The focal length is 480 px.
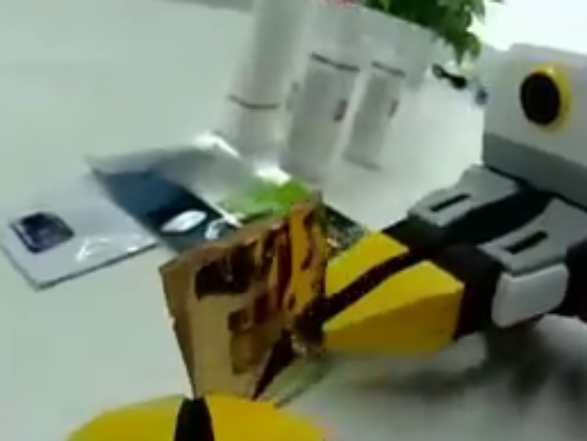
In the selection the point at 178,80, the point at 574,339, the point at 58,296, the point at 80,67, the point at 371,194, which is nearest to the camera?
the point at 58,296

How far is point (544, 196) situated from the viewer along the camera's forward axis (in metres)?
0.204

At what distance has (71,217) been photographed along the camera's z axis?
20.4 cm

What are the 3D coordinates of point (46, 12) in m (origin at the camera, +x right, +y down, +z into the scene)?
(-0.359, -0.311, 0.604)

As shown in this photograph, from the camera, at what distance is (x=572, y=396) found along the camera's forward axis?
0.704 ft

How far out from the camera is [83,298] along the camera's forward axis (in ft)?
0.550

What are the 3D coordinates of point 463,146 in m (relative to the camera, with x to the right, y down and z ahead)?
(0.234, -0.094, 0.627)

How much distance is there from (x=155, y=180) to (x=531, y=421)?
227 mm

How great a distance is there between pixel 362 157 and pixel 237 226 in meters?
0.191

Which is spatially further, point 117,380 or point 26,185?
point 26,185

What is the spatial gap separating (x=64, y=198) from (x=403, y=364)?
175 mm

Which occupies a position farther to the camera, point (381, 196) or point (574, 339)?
point (381, 196)

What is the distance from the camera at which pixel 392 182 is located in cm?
39.5

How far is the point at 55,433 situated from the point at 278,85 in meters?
0.271

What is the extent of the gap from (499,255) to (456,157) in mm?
413

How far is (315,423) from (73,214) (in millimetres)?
141

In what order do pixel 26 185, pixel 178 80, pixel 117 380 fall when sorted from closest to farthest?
pixel 117 380 < pixel 26 185 < pixel 178 80

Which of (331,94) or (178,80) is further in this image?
(178,80)

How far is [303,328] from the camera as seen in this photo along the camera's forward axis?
0.503ft

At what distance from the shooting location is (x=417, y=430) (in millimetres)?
169

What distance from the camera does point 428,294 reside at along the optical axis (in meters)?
0.155

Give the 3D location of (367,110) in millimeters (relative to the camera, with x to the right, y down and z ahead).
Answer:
(62, -87, 382)

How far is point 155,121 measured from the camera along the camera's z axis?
342 millimetres
